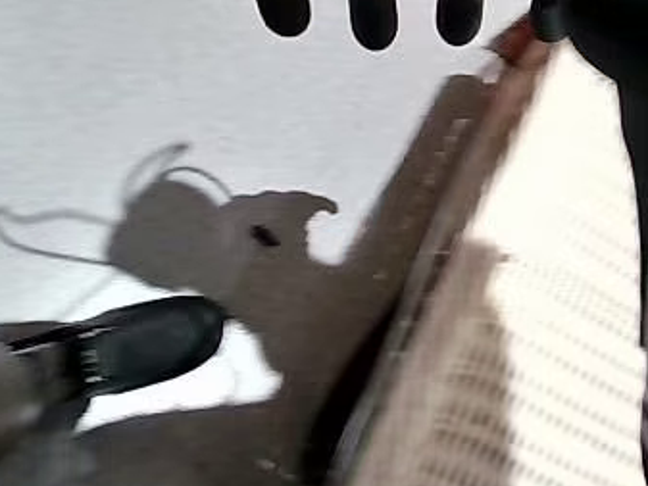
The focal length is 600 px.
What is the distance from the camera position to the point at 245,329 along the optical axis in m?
0.555

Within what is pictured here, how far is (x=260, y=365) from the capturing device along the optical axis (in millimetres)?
542

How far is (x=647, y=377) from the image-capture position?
0.081m

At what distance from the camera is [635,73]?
2.16 inches

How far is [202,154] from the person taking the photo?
1.930ft

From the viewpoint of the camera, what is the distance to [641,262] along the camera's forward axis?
0.073 m

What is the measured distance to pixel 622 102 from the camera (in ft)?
0.198

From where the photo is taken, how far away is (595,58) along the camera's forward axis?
0.058 meters
